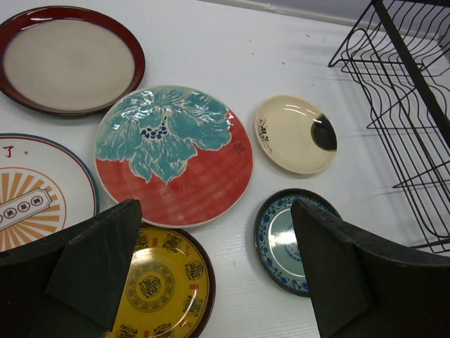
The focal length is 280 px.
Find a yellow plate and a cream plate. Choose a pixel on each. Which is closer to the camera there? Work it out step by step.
Yellow plate: pixel (169, 291), depth ~ 32.4 cm
Cream plate: pixel (296, 135), depth ~ 47.1 cm
Comparison: 32.4 < 47.1
Closer to the camera: yellow plate
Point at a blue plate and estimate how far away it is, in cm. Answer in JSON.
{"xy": [275, 241], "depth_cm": 38.5}
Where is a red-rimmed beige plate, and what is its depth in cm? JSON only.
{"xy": [71, 60], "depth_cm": 40.1}
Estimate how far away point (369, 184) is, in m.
0.475
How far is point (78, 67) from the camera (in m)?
0.399
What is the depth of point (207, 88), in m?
0.460
